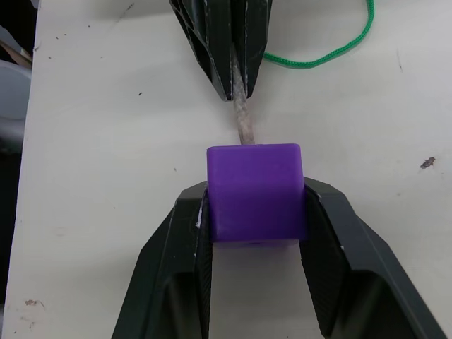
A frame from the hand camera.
How far into the scene is the purple block, counting from the camera in millimeters?
Answer: 81 mm.
I'd like to know the width of the purple block. In millimeters, please.
Answer: 28 mm.
